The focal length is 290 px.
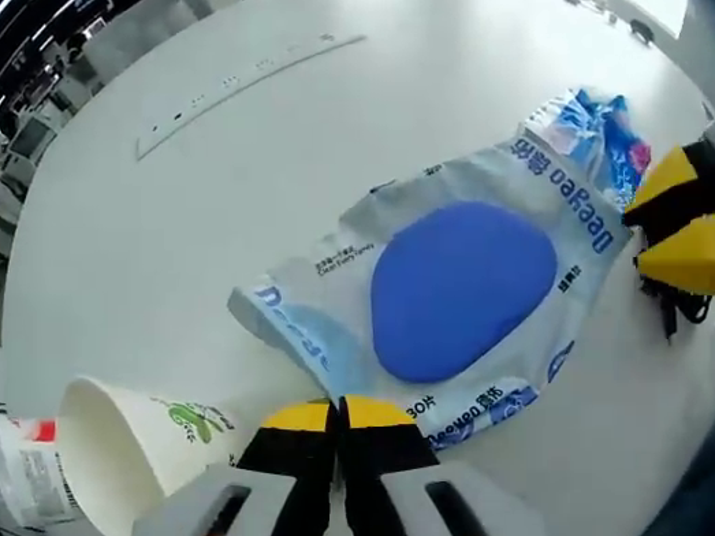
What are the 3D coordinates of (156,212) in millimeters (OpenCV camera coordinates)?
(-164, -46, 192)

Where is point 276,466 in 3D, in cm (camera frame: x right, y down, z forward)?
(-2.0, 5.2, 6.0)

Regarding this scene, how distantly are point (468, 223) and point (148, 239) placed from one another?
0.23 m

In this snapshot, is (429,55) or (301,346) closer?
(301,346)

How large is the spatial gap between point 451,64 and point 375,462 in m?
0.31

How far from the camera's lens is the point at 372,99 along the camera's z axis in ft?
0.68

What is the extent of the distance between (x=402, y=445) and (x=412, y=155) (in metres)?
0.17

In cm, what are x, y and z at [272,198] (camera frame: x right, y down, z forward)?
(-5.5, -4.5, 17.8)

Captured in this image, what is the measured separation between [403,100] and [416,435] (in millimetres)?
225

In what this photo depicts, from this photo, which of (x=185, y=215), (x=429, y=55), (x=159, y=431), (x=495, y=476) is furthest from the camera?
(x=429, y=55)

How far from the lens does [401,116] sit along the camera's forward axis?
0.20 meters

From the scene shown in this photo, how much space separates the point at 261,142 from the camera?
202mm

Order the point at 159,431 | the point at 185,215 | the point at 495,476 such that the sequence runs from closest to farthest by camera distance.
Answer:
the point at 159,431, the point at 495,476, the point at 185,215

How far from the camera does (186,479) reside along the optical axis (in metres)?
0.06

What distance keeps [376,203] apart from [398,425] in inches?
4.48

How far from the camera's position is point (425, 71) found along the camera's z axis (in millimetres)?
218

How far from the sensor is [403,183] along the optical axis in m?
0.16

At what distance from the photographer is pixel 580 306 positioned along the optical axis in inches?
4.89

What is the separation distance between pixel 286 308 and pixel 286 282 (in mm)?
15

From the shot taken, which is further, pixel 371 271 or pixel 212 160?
pixel 212 160

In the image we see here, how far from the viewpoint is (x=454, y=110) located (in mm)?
193

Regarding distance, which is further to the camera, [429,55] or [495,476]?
[429,55]

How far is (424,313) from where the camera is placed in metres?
0.13
